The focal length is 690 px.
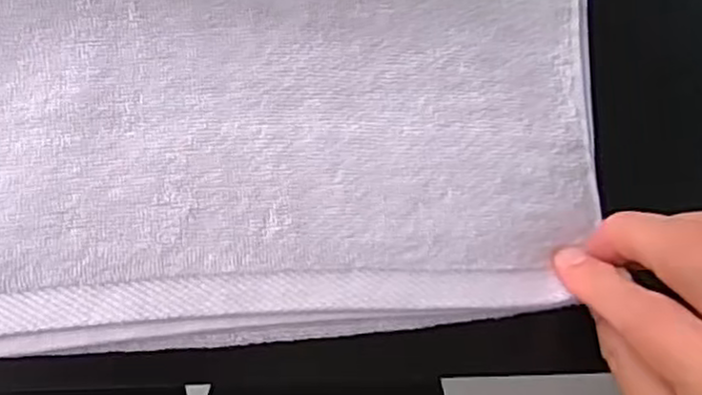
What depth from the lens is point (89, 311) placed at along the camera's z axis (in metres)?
0.258

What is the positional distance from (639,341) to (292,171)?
0.139 m

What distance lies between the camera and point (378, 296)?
11.67 inches

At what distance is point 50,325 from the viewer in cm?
25.3

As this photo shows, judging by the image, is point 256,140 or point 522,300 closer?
point 256,140

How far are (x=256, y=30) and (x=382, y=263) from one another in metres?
0.111

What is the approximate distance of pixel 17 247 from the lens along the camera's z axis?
0.817ft

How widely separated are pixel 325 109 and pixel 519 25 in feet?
0.317

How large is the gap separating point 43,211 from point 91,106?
4.6cm

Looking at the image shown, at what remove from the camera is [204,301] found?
27.3 cm

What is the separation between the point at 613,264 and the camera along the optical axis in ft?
1.039

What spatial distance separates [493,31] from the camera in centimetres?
32.3

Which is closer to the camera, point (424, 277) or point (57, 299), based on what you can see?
point (57, 299)

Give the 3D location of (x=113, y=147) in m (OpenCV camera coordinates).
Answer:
(-0.094, -0.019, 0.265)

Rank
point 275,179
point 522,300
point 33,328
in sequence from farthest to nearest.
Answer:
point 522,300
point 275,179
point 33,328

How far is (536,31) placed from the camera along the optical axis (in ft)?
1.076

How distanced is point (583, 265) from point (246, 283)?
14.1 cm

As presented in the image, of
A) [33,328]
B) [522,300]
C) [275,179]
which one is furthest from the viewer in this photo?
[522,300]

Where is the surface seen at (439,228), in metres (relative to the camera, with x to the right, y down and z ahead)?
(0.034, 0.012, 0.307)

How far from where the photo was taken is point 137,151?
0.878 feet

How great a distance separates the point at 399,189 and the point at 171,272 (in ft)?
0.330

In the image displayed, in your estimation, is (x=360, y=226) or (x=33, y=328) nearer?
(x=33, y=328)

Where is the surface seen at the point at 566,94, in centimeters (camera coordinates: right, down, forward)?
(9.1, -4.6, 33.3)
